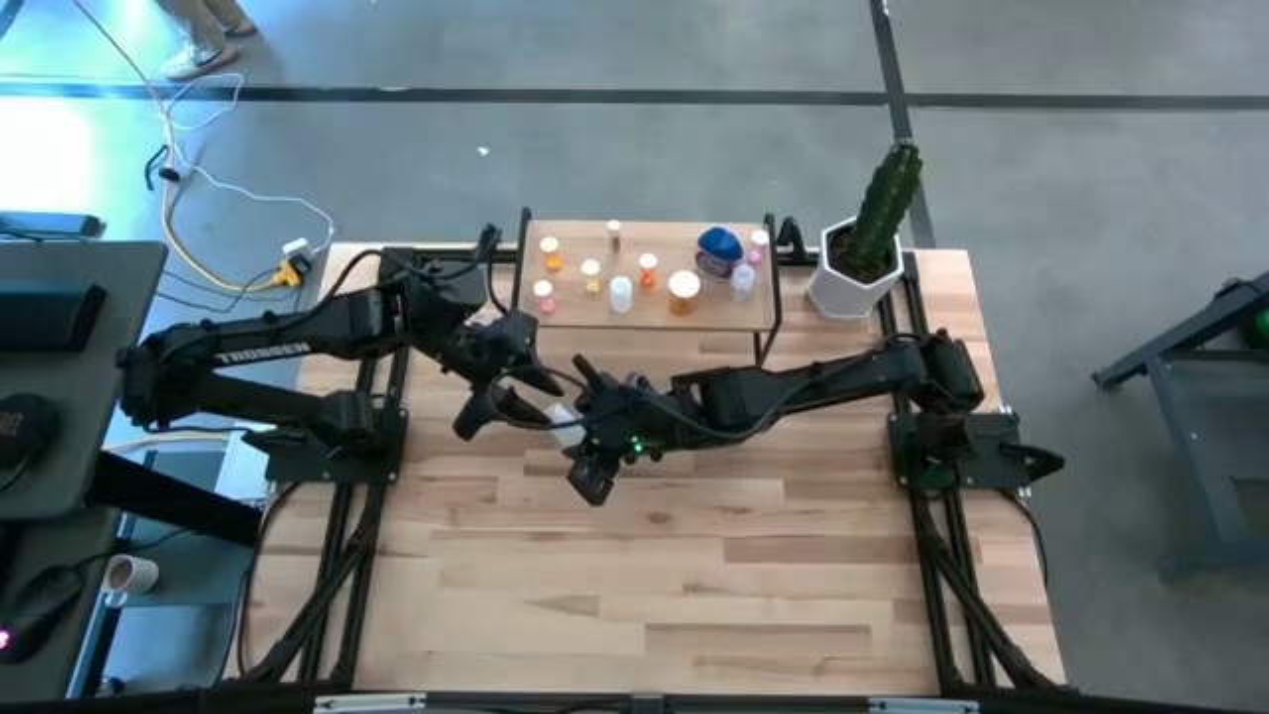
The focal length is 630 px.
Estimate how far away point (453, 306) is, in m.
0.685
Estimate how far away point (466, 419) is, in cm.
71.1
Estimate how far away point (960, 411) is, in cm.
68.5
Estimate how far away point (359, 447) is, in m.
0.924
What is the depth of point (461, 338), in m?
0.748
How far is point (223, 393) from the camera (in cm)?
76.0
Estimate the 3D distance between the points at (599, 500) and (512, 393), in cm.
16.2
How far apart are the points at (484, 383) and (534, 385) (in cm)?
8.2
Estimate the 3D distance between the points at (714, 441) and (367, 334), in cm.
39.1
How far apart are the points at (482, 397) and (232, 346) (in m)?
0.265
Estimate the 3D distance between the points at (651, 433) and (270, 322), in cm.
43.1
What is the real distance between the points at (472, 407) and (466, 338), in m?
0.093
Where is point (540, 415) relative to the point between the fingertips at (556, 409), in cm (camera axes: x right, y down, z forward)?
-1.6, 0.5, -3.2
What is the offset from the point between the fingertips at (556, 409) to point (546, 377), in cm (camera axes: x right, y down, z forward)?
-1.3, -4.0, 0.6
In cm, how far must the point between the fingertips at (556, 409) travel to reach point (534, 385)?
4.7
